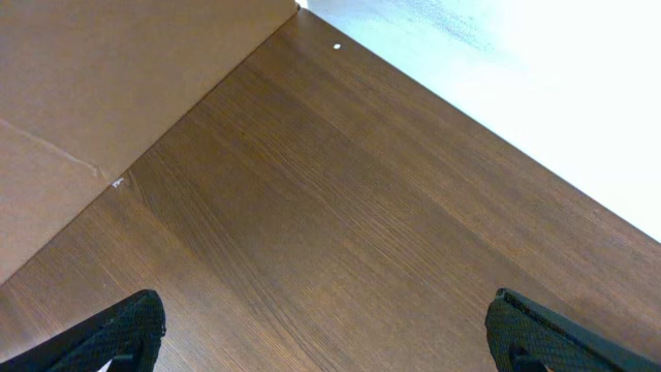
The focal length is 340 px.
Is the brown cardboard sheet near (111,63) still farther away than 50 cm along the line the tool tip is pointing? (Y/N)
N
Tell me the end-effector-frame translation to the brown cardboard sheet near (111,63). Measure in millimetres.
Left: 261 mm, then up: 31 mm, then forward: 344 mm
